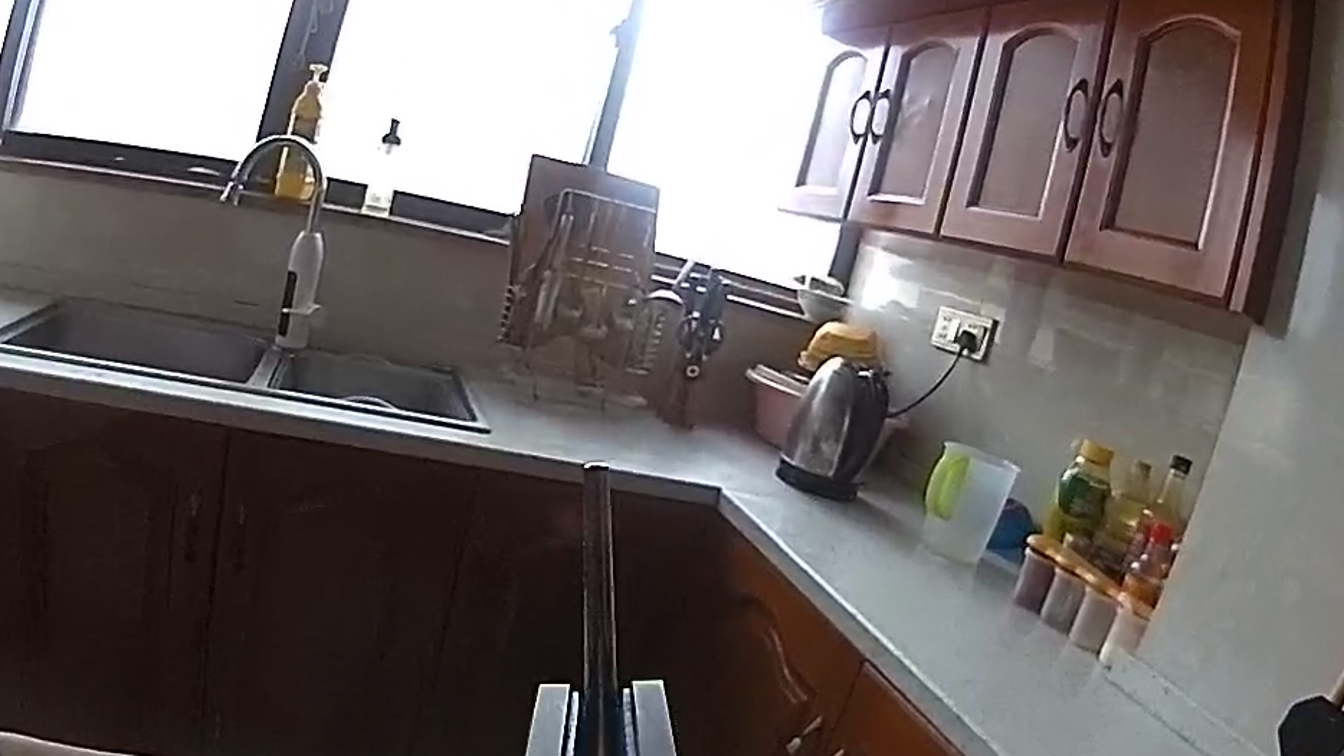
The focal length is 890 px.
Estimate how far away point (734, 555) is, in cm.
125.8
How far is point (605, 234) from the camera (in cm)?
158.1
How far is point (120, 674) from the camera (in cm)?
121.1
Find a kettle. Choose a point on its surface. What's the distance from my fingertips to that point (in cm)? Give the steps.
Where the fingertips would meet: pixel (588, 714), depth ≈ 13.1 cm
Kettle: pixel (845, 405), depth ≈ 140.9 cm
Forward = object depth - fingertip depth = 140.9 - 13.1 = 127.8 cm
Right of the fingertips ≈ 41.7 cm
Down from the fingertips ≈ -16.1 cm
Distance = sqrt(forward^2 + right^2 + down^2) = sqrt(127.8^2 + 41.7^2 + (-16.1)^2) = 135.4 cm
